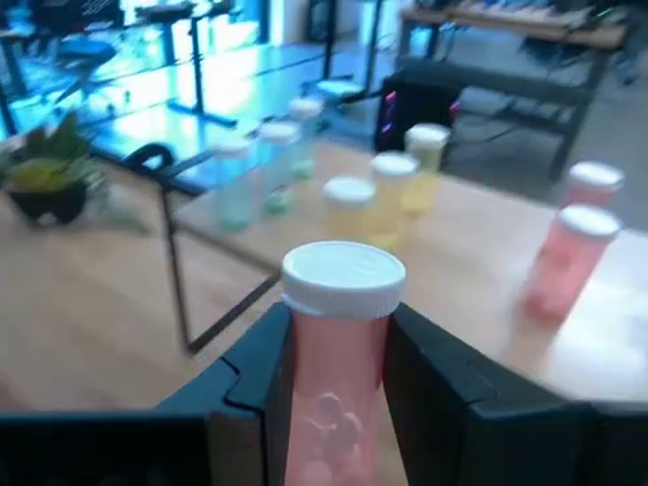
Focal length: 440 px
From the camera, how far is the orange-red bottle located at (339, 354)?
Approx. 93mm.
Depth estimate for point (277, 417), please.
Approx. 73mm.
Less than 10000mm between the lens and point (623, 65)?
Yes.
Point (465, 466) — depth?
Approx. 62mm.
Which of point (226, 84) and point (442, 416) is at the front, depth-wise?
Point (442, 416).
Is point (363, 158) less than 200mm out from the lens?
No.
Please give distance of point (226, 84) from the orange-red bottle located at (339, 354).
Approx. 4374mm.
